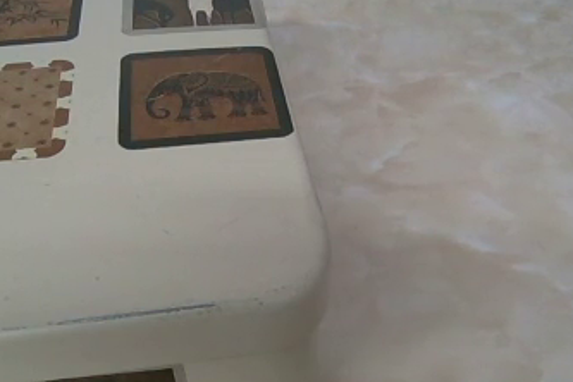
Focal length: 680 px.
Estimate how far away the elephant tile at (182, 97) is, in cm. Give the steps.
Physical size ≈ 3.8 cm
Endpoints: (121, 102), (281, 89)
Size in pixels = √((281 − 121)² + (102 − 89)²) = 161 px
Distance = focal length × physical size / size in pixels = 680 × 3.8 / 161 = 16.0 cm
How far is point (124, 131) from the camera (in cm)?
15.3
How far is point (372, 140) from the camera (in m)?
0.29
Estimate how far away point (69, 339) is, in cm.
12.3
